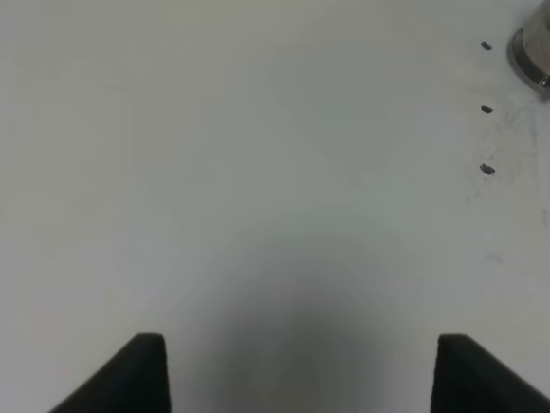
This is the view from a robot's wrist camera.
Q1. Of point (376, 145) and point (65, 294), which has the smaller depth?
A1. point (65, 294)

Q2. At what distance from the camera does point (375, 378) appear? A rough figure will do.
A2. 35 cm

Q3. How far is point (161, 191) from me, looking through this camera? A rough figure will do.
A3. 40 cm

